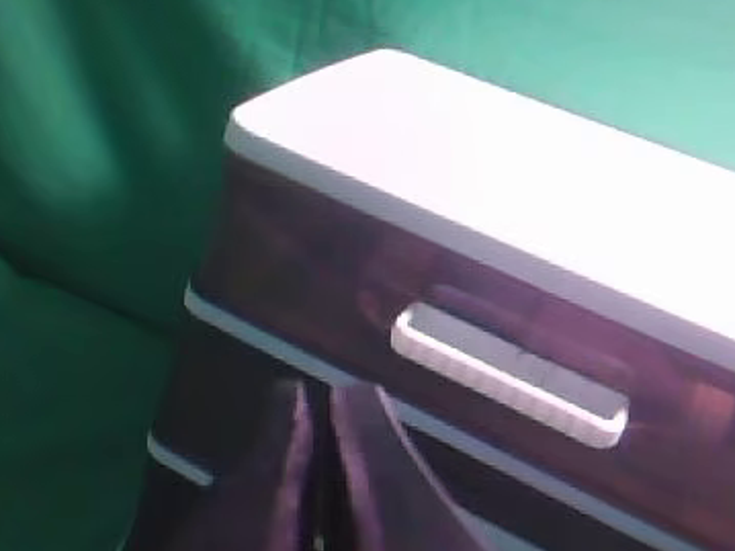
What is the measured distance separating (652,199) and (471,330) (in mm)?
138

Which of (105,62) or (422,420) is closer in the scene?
(422,420)

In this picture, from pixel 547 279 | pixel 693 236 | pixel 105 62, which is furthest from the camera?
pixel 105 62

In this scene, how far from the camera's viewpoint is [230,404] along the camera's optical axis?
1.704 ft

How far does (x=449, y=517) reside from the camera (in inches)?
3.52

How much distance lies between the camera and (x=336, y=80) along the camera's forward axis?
0.557 meters

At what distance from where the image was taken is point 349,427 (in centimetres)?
10.4

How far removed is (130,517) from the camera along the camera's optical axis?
0.636 meters

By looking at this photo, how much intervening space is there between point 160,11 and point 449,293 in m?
0.366

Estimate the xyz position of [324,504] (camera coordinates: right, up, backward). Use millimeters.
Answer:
(-5, -24, -110)

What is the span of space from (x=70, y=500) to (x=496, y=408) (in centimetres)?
30.7

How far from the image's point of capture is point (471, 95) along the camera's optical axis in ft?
1.982

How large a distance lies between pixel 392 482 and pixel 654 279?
0.363 m

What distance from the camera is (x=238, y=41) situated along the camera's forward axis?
0.684m

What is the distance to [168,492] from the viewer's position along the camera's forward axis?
1.841 feet

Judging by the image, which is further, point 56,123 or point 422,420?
point 56,123

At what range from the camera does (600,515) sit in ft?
1.502

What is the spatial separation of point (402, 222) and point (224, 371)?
13.2 cm

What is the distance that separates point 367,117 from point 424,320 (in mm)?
124

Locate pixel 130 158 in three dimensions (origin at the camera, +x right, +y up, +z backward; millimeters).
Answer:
(-182, 89, -759)

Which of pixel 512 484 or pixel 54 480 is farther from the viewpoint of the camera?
pixel 54 480

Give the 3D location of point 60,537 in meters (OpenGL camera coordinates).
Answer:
(-0.180, -0.152, -0.608)

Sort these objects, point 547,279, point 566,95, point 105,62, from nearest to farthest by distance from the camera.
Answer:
point 547,279 < point 566,95 < point 105,62
